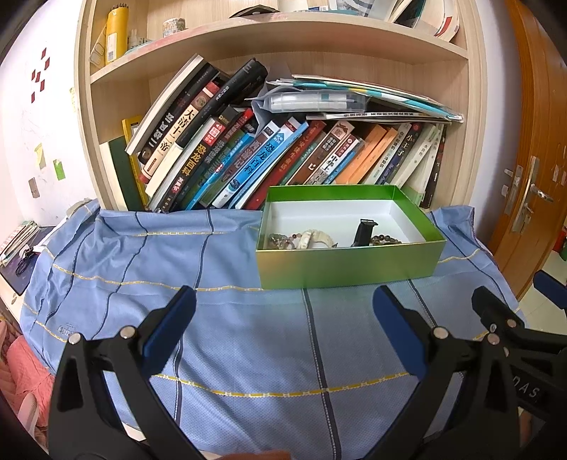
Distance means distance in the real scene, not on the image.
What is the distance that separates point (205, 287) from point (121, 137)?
384 mm

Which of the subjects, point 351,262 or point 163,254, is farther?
point 163,254

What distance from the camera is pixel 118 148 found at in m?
0.353

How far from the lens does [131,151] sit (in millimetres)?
345

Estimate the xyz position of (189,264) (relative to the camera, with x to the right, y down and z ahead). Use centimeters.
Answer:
(-16.4, 7.0, 35.1)

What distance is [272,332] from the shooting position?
0.244m

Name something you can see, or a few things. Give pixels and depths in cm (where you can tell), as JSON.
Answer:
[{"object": "white bracelet", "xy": [315, 239]}, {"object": "pale bead bracelet", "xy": [280, 241]}, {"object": "green box", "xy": [349, 264], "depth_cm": 27.2}, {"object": "black watch strap", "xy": [365, 232], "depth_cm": 30.9}, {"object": "blue cloth", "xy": [142, 262], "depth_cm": 35.5}, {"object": "dark bead bracelet", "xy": [386, 241]}]

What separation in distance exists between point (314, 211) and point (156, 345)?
1.359 feet

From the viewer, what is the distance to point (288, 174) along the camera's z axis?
431 millimetres

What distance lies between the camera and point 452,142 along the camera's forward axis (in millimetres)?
348

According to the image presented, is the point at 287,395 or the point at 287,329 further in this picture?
the point at 287,329

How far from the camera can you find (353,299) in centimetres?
27.7

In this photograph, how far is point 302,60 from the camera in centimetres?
43.8

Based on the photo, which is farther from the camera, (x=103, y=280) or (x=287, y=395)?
(x=103, y=280)

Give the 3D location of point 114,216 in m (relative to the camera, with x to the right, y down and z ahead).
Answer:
(-0.378, -0.020, 0.381)

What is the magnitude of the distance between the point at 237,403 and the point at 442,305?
29.9 centimetres

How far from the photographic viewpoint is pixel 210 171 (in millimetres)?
391
